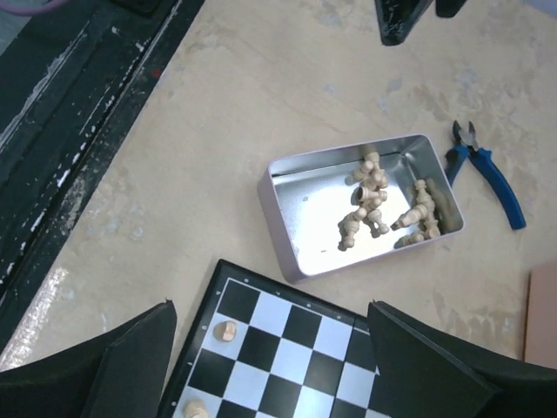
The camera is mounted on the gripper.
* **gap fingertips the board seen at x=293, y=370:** 21.8 cm.
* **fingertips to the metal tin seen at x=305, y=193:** 27.1 cm.
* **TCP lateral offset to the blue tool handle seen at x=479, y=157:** Right 25.9 cm.
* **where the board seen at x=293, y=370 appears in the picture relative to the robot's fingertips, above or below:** Below.
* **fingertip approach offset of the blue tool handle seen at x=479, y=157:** 30.9 cm.
